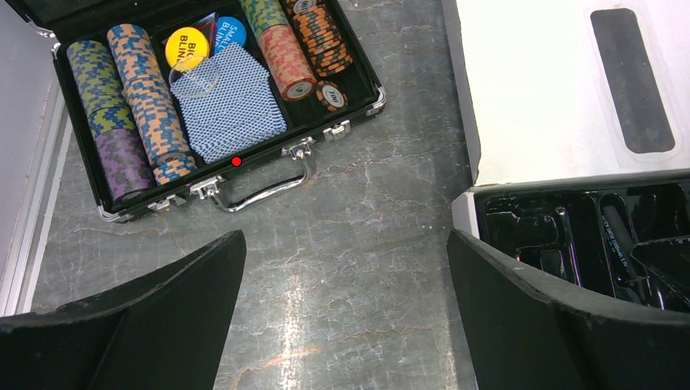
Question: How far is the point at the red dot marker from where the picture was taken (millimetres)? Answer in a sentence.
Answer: The distance between the lens and the point at the red dot marker is 341 millimetres.

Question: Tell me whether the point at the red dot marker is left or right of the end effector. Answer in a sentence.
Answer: For alignment with the point at the red dot marker, the direction of travel is left.

